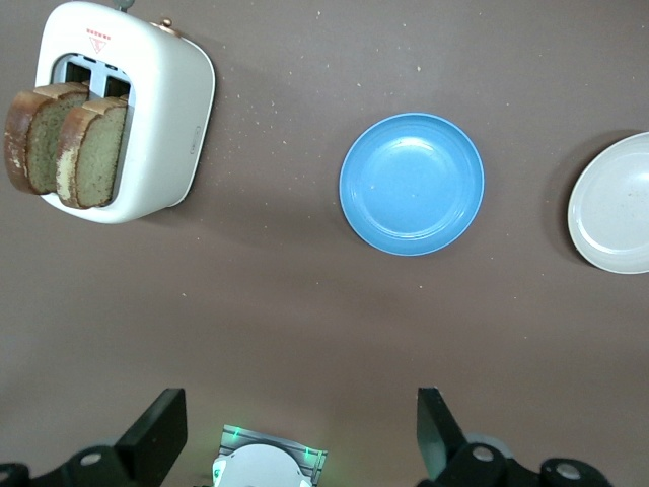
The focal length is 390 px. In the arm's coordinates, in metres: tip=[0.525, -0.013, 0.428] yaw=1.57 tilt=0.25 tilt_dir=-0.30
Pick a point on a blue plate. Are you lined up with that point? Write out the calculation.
Blue plate: at (412, 183)
Spot straight below the gripper: (341, 197)
Gap right in the picture ≈ 0.099 m
Gap up in the picture ≈ 0.017 m
Picture right, in the arm's axes = (cos(yaw), sin(yaw)) = (cos(1.57), sin(1.57)) = (0.001, 1.000)
Picture up, in the arm's axes = (-sin(yaw), cos(yaw)) = (-1.000, 0.001)
Move = gap right × picture right + gap up × picture up = 0.099 × (0.001, 1.000) + 0.017 × (-1.000, 0.001) = (-0.017, 0.099) m
Goal = tip + move = (0.525, -0.013) + (-0.017, 0.099) = (0.508, 0.086) m
Distance to move = √((-0.017)² + 0.099²) = 0.100 m
Lined up (within 0.02 m)? 0.100 ≥ 0.02, so no
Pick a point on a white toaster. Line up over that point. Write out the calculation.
White toaster: at (167, 112)
Spot straight below the gripper: (341, 197)
Gap right in the picture ≈ -0.184 m
Gap up in the picture ≈ 0.119 m
Picture right, in the arm's axes = (cos(yaw), sin(yaw)) = (cos(1.57), sin(1.57)) = (0.001, 1.000)
Picture up, in the arm's axes = (-sin(yaw), cos(yaw)) = (-1.000, 0.001)
Move = gap right × picture right + gap up × picture up = -0.184 × (0.001, 1.000) + 0.119 × (-1.000, 0.001) = (-0.119, -0.184) m
Goal = tip + move = (0.525, -0.013) + (-0.119, -0.184) = (0.406, -0.197) m
Distance to move = √((-0.119)² + (-0.184)²) = 0.219 m
Lined up before moving (within 0.02 m)? 0.219 ≥ 0.02, so no
